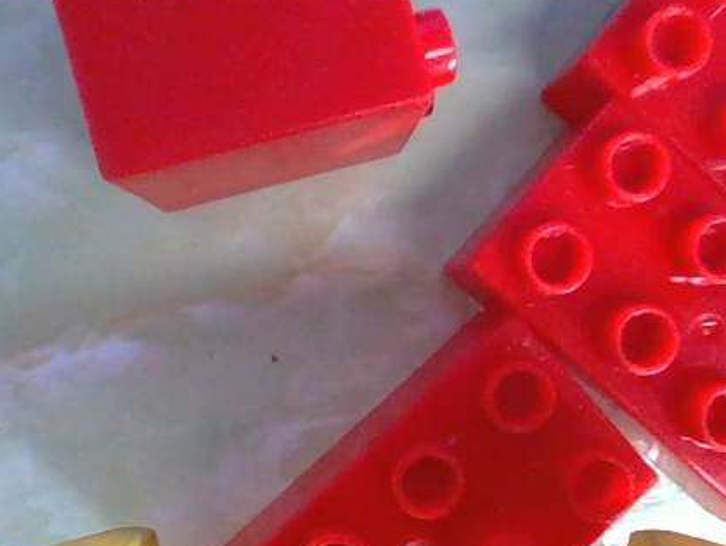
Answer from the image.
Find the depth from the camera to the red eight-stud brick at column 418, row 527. 8.7 cm.
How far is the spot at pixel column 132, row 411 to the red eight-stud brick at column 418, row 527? 4.8 cm.
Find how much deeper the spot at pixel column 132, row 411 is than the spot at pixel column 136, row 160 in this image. 3.0 cm.
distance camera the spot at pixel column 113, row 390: 10.5 cm.
